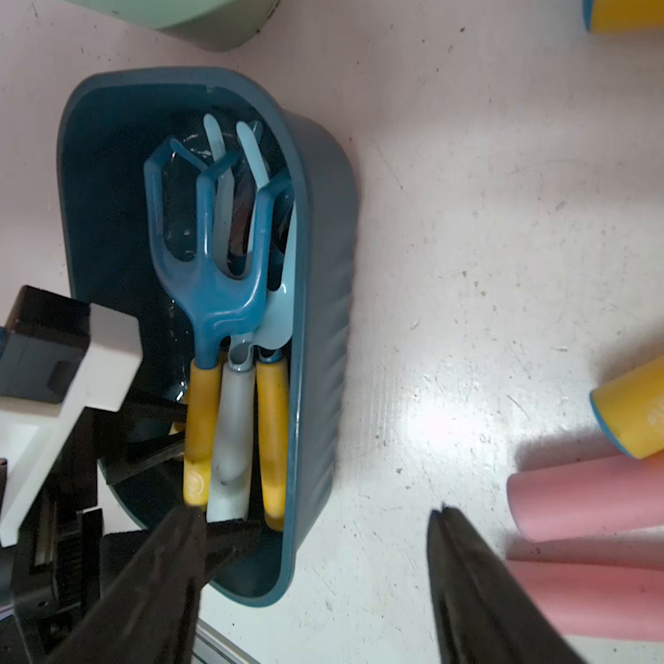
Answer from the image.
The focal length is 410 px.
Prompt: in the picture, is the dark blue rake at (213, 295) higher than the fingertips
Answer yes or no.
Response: yes

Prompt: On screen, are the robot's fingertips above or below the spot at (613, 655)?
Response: above

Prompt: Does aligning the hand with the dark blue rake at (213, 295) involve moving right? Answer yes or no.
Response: no

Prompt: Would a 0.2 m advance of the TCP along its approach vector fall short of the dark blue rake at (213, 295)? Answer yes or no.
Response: no

